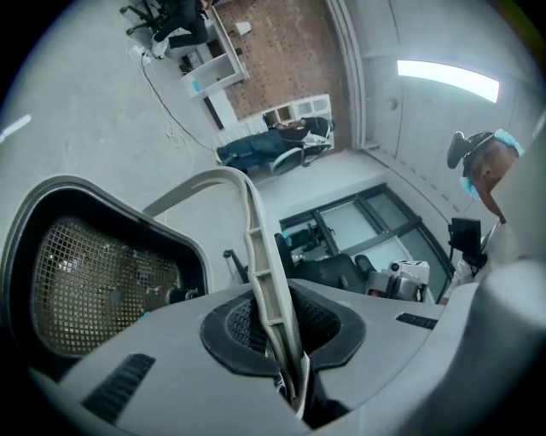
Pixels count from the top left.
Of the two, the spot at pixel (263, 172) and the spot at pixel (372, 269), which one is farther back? spot at pixel (263, 172)
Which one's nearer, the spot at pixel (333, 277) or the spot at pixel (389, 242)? spot at pixel (333, 277)
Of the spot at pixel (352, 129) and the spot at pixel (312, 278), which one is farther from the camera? spot at pixel (352, 129)
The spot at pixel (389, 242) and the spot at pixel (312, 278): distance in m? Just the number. 1.34
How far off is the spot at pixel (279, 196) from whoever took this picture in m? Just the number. 2.18
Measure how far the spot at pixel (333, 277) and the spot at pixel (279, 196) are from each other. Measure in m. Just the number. 1.56
